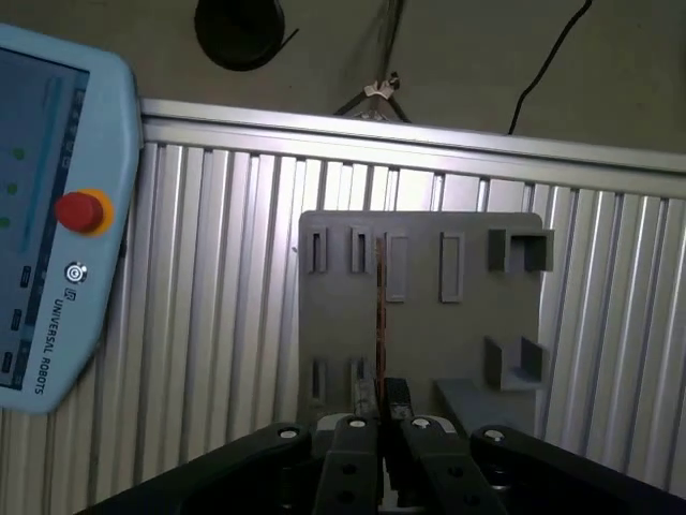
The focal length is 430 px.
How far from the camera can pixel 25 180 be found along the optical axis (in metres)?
0.328

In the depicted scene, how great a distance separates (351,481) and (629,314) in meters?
0.379

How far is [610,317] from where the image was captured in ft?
1.217

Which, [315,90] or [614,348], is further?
[315,90]

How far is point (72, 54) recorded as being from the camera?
318mm

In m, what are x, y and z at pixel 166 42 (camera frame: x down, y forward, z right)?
(-0.598, 1.142, -0.482)

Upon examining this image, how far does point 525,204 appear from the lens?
0.366 meters

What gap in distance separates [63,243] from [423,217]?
0.289 meters

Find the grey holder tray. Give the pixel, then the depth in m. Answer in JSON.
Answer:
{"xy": [471, 332], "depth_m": 0.363}

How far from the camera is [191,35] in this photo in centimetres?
114.0

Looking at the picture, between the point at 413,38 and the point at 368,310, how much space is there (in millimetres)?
1020

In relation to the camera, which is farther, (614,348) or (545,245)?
(614,348)

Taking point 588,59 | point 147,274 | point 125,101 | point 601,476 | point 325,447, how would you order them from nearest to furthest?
point 601,476
point 325,447
point 125,101
point 147,274
point 588,59

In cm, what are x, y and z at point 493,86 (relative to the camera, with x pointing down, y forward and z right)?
(-47.5, 113.9, 40.6)

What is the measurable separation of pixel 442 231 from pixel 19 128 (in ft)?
1.131

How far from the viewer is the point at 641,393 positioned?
37.5 centimetres

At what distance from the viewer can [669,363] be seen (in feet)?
1.225

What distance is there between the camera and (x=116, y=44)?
1147 mm
